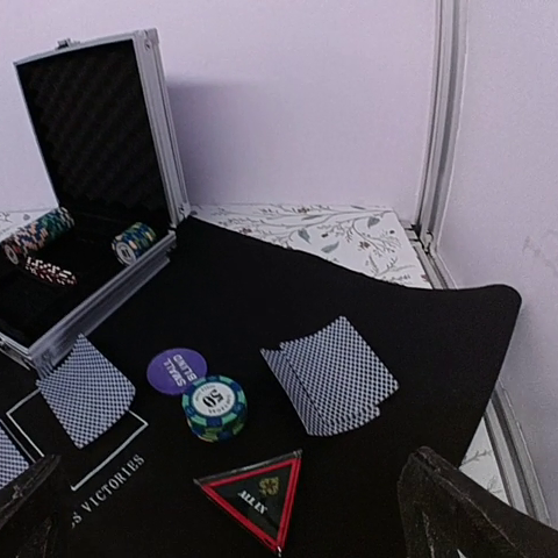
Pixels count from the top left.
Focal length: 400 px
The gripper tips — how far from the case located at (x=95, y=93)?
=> 37.5cm, roughly.
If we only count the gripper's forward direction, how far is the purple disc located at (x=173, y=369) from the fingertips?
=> Around 17.6cm forward.
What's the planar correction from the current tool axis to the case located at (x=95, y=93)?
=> It's 13.5cm left and 10.3cm up.
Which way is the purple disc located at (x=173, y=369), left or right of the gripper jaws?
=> From what I can see, left.
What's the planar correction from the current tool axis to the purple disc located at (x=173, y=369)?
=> Shift 4.5cm left and 10.2cm down.
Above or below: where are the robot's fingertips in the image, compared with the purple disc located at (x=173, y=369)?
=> The robot's fingertips appear below the purple disc located at (x=173, y=369) in the image.
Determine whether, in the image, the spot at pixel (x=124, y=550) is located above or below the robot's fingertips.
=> In the image, the spot at pixel (x=124, y=550) is below the robot's fingertips.
